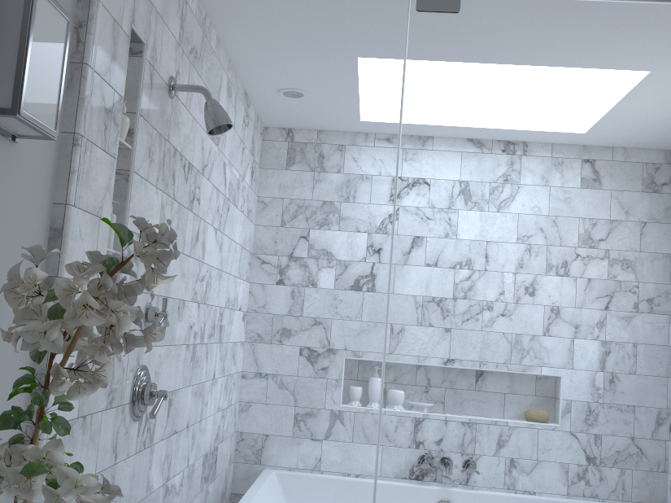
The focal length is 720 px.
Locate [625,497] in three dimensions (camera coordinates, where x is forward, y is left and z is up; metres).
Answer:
(5.09, -2.02, -1.72)

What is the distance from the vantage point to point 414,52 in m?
6.10

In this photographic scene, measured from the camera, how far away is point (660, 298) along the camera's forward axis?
5.83 meters

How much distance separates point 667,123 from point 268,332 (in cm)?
378

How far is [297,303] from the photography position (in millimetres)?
6178

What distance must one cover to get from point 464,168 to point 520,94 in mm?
864

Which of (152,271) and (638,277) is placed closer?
(152,271)

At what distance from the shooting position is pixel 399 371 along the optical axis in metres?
5.81

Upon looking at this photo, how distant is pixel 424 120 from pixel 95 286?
5.80 m

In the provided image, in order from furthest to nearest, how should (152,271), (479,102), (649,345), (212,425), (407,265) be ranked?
(479,102), (407,265), (649,345), (212,425), (152,271)

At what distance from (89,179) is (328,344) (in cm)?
229

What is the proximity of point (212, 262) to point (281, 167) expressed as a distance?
1.54 meters

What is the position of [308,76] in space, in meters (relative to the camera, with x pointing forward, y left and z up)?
(6.44, 0.24, 1.56)

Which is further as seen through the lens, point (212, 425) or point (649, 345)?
point (649, 345)

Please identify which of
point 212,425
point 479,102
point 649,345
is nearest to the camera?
point 212,425

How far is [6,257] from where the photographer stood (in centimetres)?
139

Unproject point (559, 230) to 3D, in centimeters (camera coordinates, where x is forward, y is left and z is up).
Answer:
(619, -190, 18)

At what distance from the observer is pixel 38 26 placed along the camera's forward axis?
1.28 metres

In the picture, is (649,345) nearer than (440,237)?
Yes

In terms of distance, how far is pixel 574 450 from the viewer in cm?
526

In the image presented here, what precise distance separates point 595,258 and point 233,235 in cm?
302

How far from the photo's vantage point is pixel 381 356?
5.81 meters

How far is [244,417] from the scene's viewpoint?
5.75 metres
